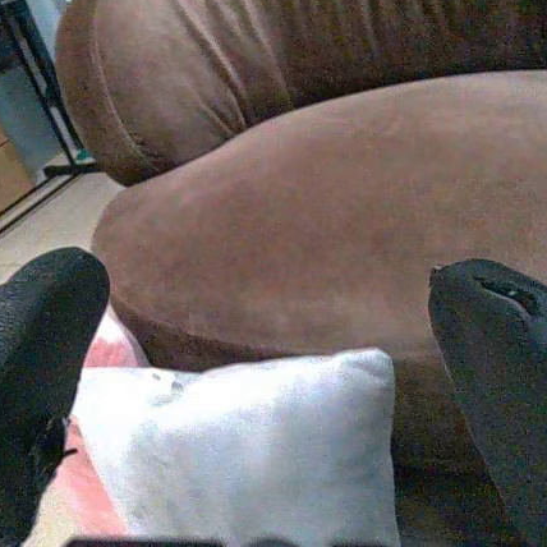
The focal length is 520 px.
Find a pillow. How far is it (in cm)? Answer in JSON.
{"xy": [240, 454], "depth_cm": 33.2}
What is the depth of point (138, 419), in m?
0.38
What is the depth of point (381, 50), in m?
0.76
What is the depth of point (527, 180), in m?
0.42
